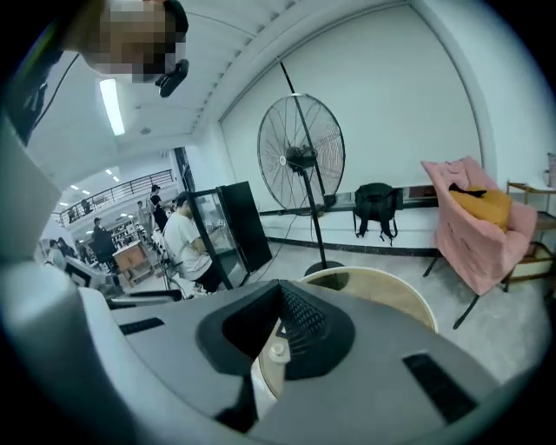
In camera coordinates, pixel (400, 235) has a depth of 1.02 m.
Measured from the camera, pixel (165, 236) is 0.95 m away.
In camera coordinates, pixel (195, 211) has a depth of 0.99 m.
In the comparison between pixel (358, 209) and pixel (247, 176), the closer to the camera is pixel (358, 209).
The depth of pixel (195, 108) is 2.02 m.
